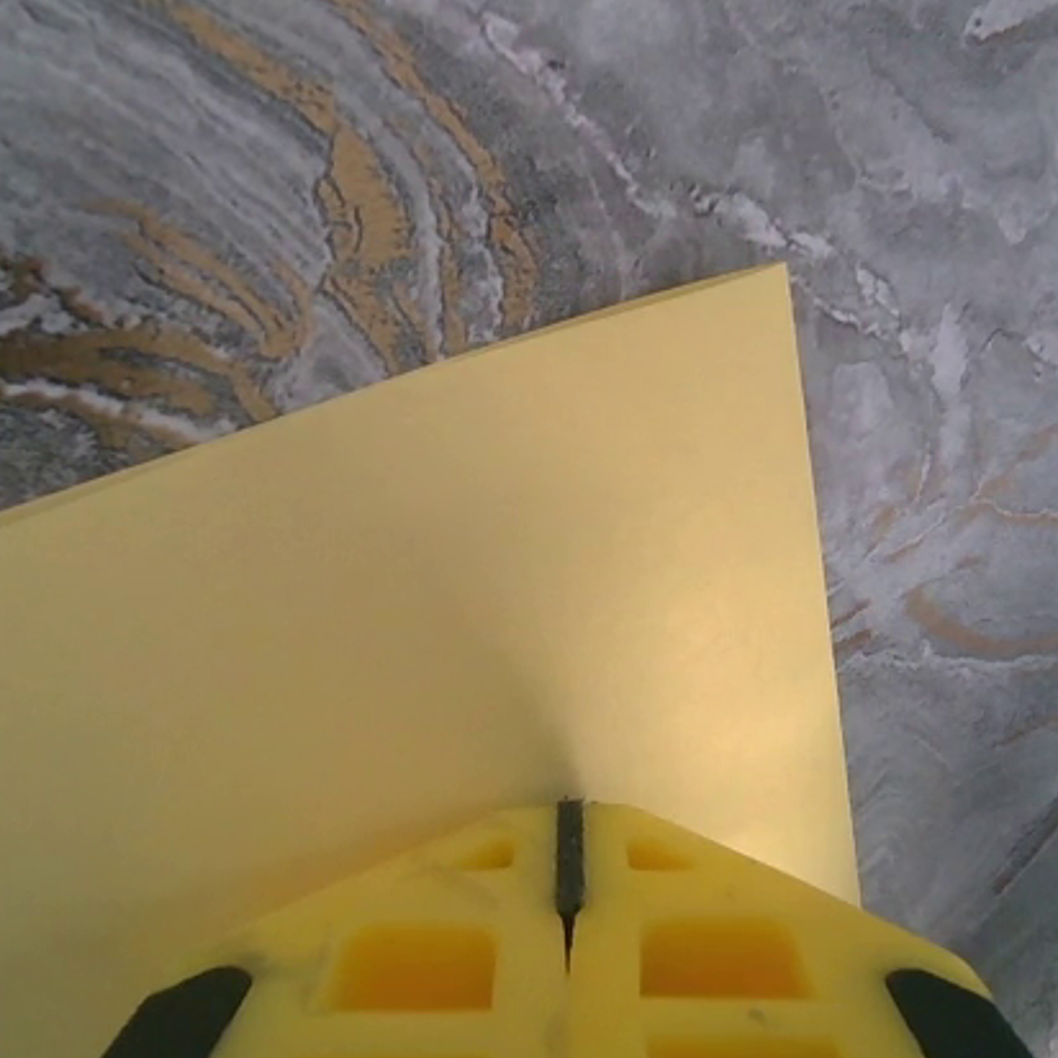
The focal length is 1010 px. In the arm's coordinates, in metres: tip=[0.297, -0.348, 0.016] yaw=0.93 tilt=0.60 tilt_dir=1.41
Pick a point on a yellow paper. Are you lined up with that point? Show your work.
Yellow paper: at (57, 735)
Spot straight below the gripper: (553, 855)
Offset right in the image ≈ -0.041 m
Offset up in the image ≈ 0.022 m
Image right, in the arm's axes = (cos(yaw), sin(yaw)) = (cos(0.93), sin(0.93)) = (0.598, 0.802)
Image up, in the arm's axes = (-sin(yaw), cos(yaw)) = (-0.802, 0.598)
Move = offset right × image right + offset up × image up = -0.041 × (0.598, 0.802) + 0.022 × (-0.802, 0.598) = (-0.042, -0.020) m
Target = tip + move = (0.297, -0.348) + (-0.042, -0.020) = (0.255, -0.368) m
Length of the move = √((-0.042)² + (-0.020)²) = 0.047 m
Lined up (within 0.02 m)? 0.047 ≥ 0.02, so no
